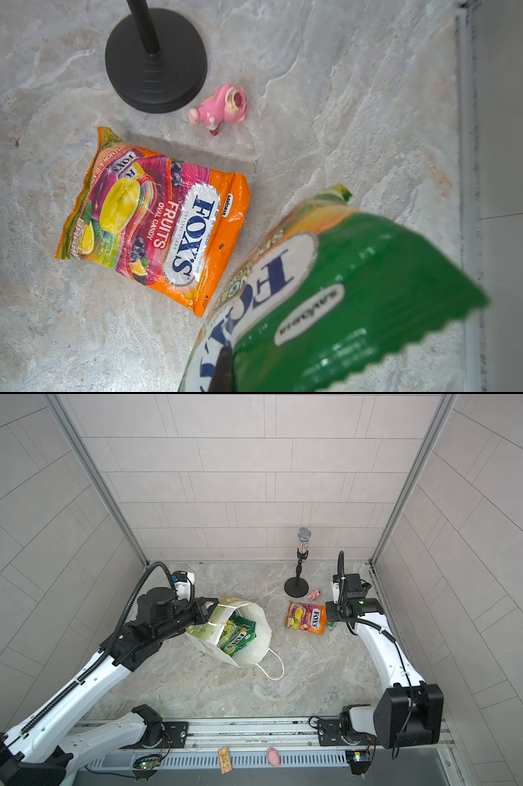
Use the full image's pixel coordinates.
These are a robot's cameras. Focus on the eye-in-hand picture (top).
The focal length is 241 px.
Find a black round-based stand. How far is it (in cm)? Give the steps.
Position in the image: (155, 61)
Opposite edges: (140, 110), (172, 10)
Apparent size = sqrt((172 - 140)**2 + (110 - 10)**2) = 105 px
Actual size ~ 11.6 cm
Depth = focal length * actual size / apparent size = 241 * 11.6 / 105 = 26.6 cm
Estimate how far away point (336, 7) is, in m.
0.304
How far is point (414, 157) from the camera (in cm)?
28.5
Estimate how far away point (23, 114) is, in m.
0.273
